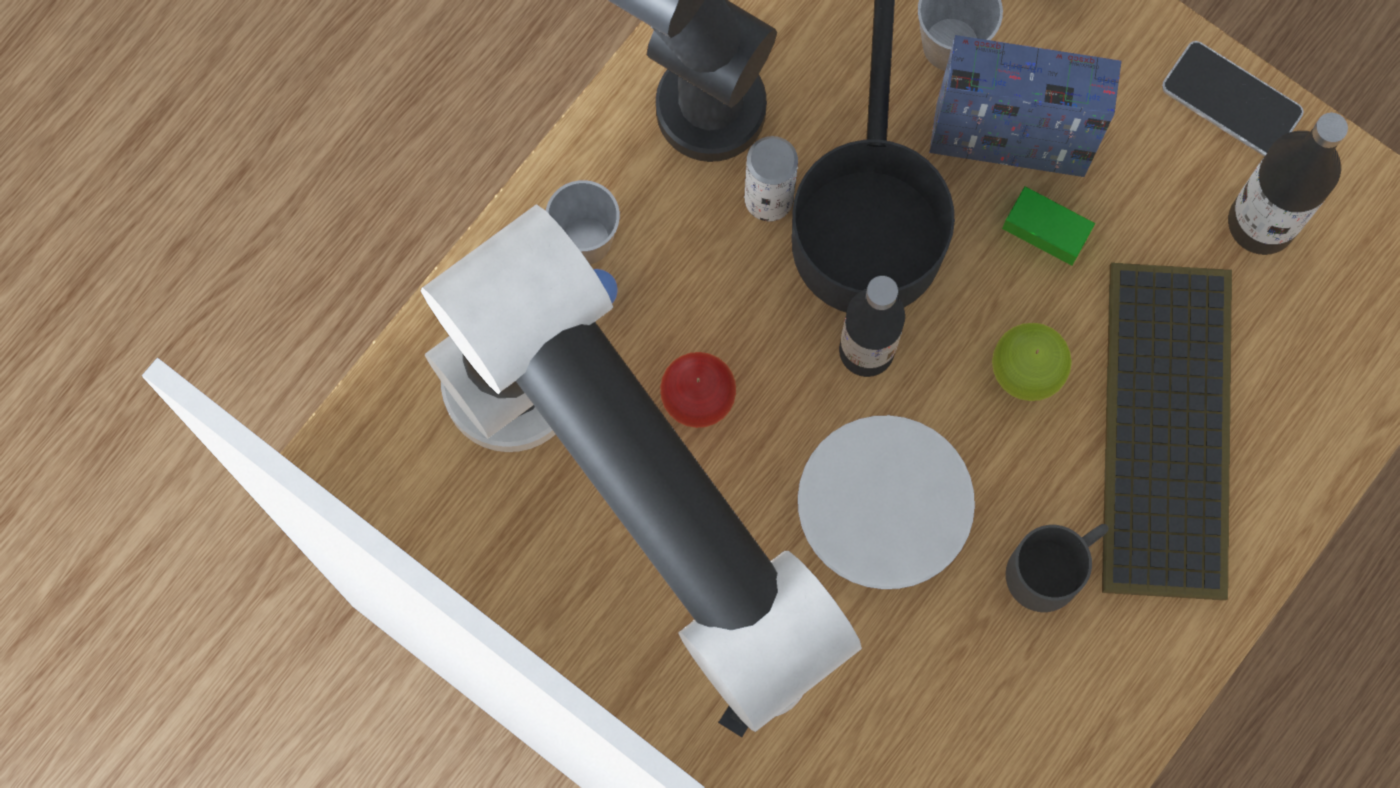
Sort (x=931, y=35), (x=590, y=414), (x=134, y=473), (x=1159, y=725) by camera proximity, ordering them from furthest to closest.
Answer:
(x=134, y=473)
(x=931, y=35)
(x=1159, y=725)
(x=590, y=414)

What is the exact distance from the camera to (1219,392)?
8.546ft

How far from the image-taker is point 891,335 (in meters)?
2.486

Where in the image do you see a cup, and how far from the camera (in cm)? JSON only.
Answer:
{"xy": [586, 217], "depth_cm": 266.2}

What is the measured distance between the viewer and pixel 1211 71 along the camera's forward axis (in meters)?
2.699

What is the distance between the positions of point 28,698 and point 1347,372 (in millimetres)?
1856

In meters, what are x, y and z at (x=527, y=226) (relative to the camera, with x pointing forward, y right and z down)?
(2.023, -0.142, -0.138)

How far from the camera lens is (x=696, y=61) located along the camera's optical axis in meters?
2.401

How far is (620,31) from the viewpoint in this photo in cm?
363.7

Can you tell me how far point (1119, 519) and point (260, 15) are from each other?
167.9cm

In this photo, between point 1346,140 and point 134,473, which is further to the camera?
point 134,473

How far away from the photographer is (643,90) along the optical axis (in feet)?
8.865

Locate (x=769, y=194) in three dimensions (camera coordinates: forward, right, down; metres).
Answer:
(2.572, 0.073, -0.209)

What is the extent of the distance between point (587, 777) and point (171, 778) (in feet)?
2.392

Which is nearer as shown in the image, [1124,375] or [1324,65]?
[1124,375]

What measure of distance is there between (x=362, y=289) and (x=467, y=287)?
61.82 inches

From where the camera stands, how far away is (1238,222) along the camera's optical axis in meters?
2.626

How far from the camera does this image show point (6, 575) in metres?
3.447
